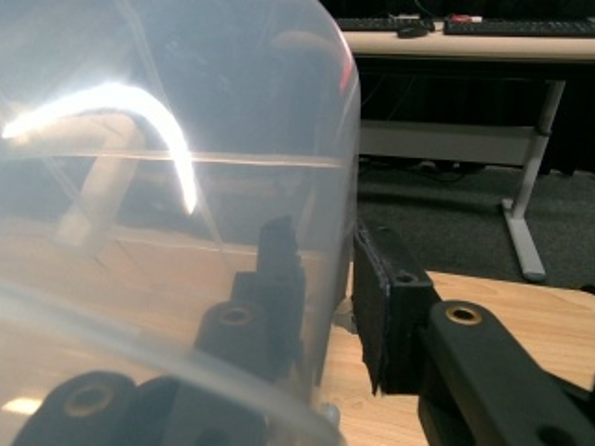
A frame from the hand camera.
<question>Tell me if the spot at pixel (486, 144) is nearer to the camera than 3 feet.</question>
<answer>No.</answer>
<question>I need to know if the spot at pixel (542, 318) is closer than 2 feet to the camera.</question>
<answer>Yes.</answer>
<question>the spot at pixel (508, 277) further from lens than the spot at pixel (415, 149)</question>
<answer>No.</answer>
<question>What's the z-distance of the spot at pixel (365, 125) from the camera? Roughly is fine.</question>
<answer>5 feet.</answer>
